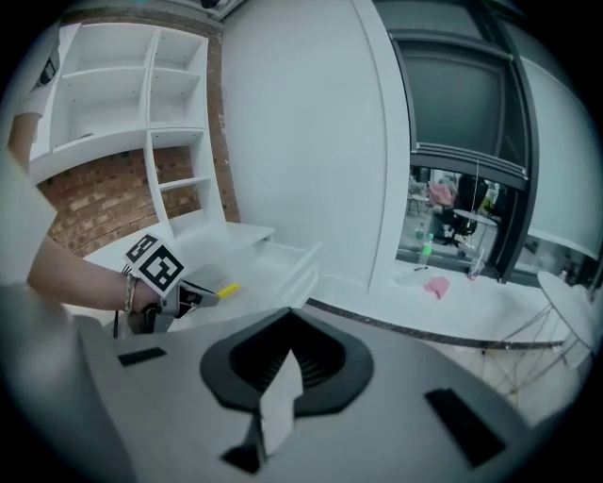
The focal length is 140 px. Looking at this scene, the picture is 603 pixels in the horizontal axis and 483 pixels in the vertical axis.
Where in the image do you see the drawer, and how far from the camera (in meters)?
(278, 264), 0.536 meters

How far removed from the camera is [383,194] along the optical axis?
0.537 meters

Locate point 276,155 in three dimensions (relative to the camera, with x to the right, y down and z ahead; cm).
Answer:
(-11.8, -47.3, 71.6)

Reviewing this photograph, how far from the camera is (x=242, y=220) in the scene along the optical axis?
110.1 centimetres

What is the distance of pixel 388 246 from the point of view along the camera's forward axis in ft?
1.936

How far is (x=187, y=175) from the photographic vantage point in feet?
2.324

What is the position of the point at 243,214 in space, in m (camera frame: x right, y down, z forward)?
(-0.426, -0.204, 1.067)

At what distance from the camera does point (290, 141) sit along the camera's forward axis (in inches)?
25.29

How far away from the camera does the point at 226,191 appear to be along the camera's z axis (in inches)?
38.94

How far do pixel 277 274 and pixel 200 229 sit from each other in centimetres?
44.5

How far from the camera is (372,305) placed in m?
0.726

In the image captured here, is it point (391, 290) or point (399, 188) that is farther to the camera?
point (391, 290)

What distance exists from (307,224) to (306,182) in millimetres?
232

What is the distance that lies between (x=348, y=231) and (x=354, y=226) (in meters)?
0.042

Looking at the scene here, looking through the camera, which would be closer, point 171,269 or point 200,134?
point 171,269

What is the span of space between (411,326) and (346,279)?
500 millimetres

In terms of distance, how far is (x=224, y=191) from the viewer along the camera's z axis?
974 mm

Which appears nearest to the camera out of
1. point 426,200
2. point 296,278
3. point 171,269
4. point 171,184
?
point 171,269
